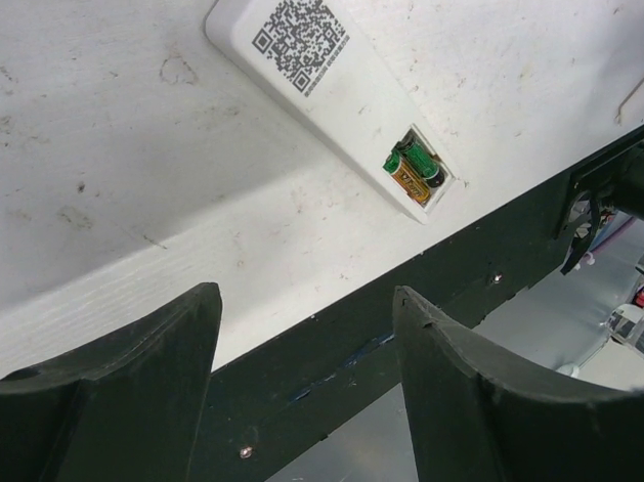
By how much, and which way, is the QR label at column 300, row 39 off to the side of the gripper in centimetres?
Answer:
0.2 left
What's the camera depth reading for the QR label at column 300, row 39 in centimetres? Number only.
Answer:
14.0
